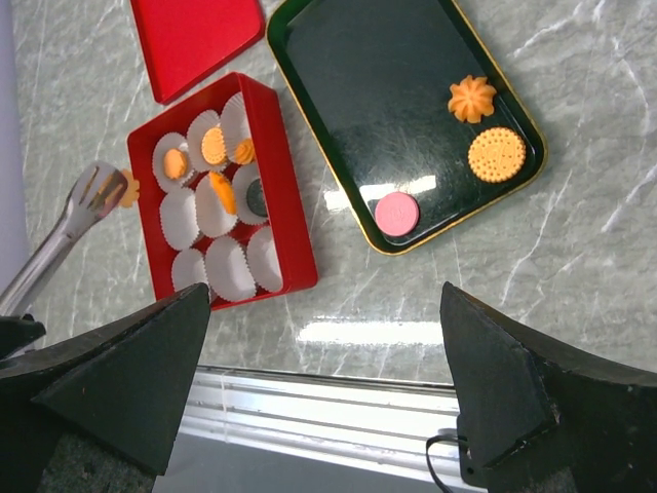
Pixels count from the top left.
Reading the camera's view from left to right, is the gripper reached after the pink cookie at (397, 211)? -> No.
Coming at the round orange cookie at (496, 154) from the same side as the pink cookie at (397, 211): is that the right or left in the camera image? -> Left.
